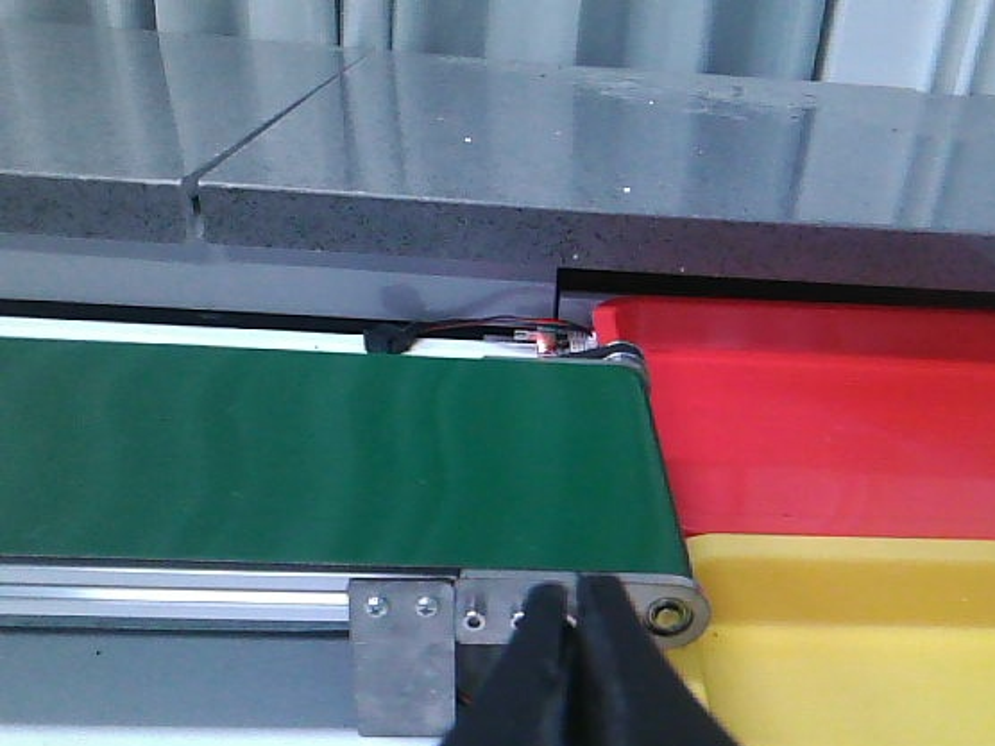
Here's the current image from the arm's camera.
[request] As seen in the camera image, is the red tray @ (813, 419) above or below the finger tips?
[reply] above
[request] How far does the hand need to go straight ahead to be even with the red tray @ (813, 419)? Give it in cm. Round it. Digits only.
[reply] 39
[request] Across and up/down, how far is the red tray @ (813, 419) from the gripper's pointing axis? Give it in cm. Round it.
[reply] right 15, down 12
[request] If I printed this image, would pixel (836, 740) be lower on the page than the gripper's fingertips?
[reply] yes
